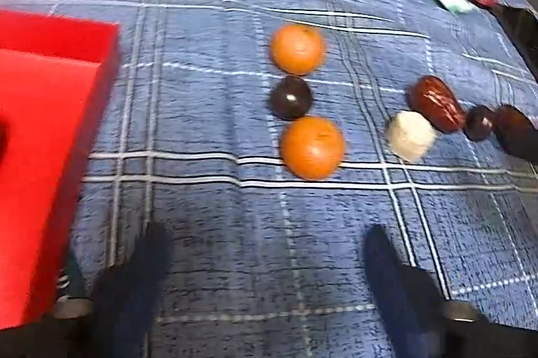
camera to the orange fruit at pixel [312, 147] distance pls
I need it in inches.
Roughly 8.1 inches.
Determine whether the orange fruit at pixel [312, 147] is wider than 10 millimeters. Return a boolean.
True
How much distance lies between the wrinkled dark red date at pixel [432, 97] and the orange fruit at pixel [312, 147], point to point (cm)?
Roughly 11.7 centimeters.
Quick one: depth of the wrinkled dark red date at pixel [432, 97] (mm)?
Roughly 267 millimeters.
